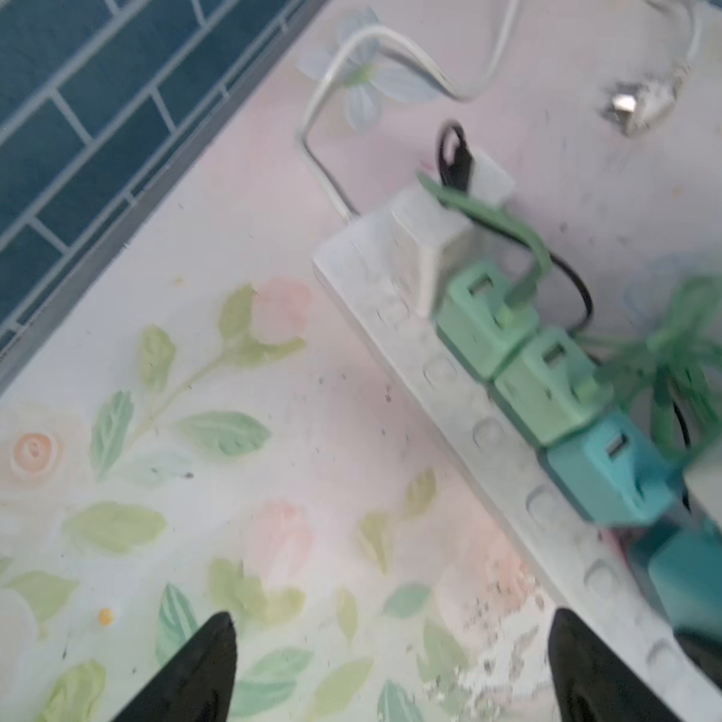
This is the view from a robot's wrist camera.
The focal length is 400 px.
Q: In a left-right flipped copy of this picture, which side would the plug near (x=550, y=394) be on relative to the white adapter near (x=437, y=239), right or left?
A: left
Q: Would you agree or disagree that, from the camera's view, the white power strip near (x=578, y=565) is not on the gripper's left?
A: agree
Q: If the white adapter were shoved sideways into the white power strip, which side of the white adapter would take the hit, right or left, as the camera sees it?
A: right
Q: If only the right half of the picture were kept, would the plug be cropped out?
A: no
